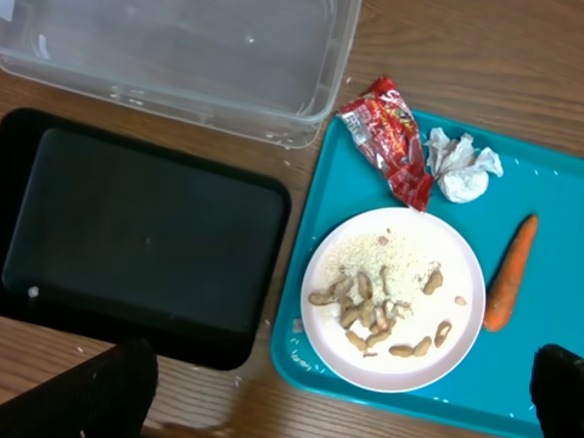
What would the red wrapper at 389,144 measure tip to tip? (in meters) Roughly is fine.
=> 0.12 m
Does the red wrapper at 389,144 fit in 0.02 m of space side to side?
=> no
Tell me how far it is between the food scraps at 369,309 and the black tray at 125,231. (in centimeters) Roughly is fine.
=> 26 cm
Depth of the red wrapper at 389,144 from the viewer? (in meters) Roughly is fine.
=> 0.39 m
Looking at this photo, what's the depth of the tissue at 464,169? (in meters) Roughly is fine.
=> 0.39 m
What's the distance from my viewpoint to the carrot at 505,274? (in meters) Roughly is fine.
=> 0.40 m
